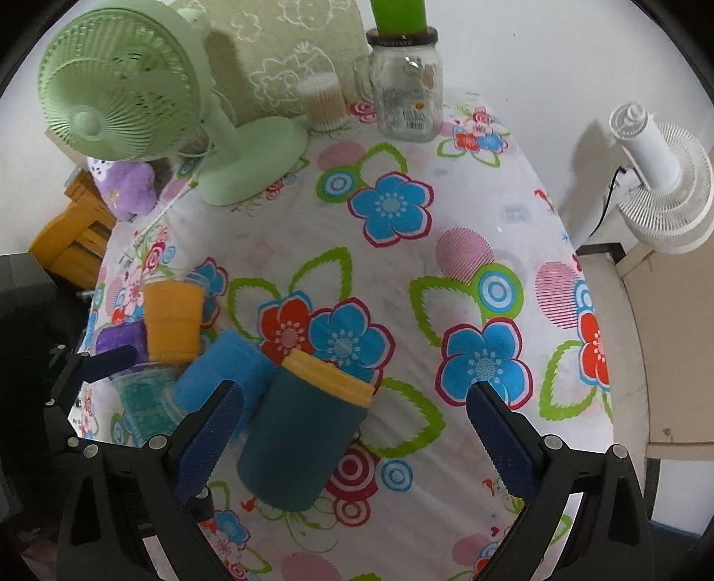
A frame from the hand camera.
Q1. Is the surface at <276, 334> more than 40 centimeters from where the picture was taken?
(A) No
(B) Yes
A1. A

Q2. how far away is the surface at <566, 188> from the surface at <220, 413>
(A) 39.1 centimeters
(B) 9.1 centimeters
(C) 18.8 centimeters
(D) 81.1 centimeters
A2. D

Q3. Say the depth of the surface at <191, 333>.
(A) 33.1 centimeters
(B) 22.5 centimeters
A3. B

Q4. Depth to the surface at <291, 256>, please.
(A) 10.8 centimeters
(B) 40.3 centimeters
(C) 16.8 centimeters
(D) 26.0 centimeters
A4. D

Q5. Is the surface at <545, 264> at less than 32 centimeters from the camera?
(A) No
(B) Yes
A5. B

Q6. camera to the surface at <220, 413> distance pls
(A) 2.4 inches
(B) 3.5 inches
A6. B

